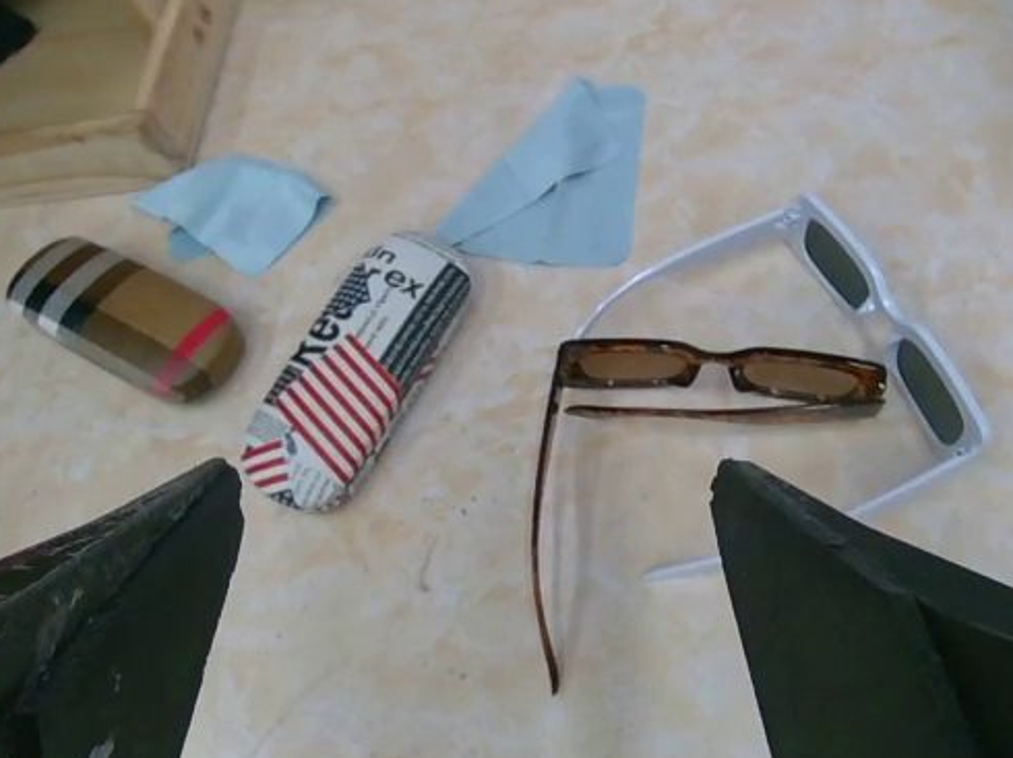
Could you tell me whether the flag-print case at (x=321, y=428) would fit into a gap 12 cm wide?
Yes.
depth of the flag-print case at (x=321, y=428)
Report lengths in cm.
39.1 cm.
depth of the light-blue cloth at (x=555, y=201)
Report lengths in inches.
That's 18.5 in.
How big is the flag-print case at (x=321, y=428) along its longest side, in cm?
It measures roughly 15.4 cm.
